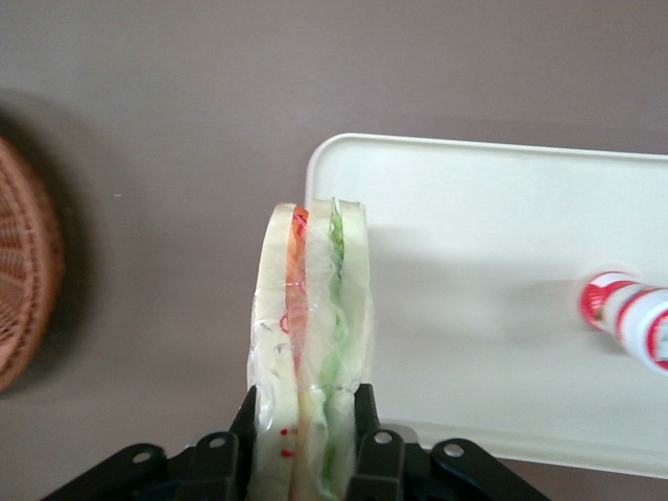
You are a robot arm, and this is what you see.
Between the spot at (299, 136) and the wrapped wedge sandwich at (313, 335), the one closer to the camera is the wrapped wedge sandwich at (313, 335).
